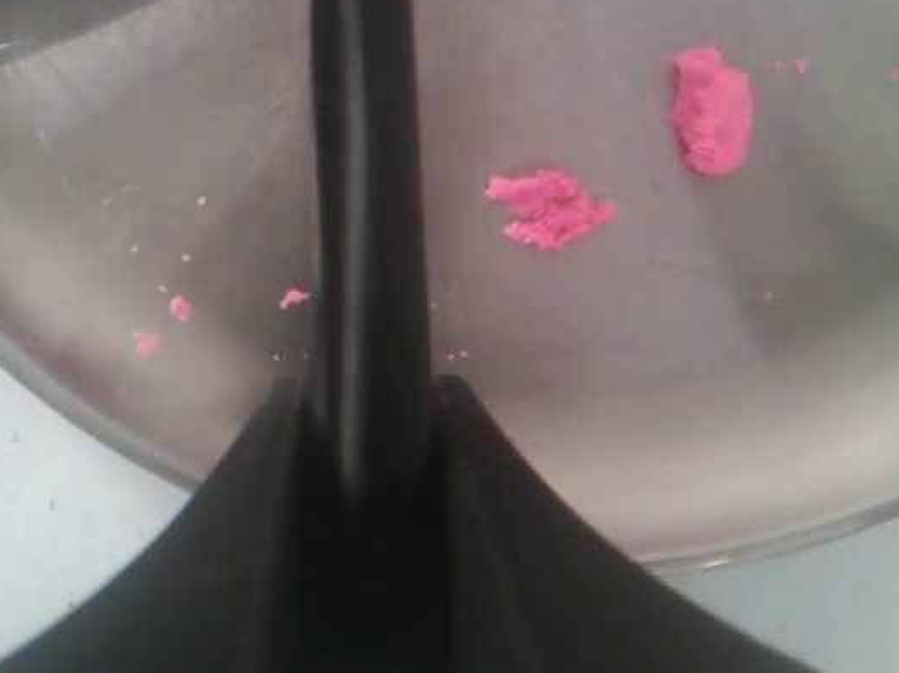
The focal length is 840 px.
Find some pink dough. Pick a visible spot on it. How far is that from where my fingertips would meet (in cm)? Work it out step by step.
Where the fingertips would meet: pixel (368, 506), depth ≈ 12.0 cm
Pink dough: pixel (713, 105), depth ≈ 14.2 cm
Ahead = object depth - fingertip depth = 14.2 - 12.0 = 2.2 cm
Right of the fingertips ≈ 5.8 cm
Down from the fingertips ≈ -6.1 cm
Total distance = √(ahead² + right² + down²) = √(2.2² + 5.8² + (-6.1)²) = 8.7 cm
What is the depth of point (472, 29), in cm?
14.3
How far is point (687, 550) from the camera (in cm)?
13.3
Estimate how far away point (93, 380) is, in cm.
13.4
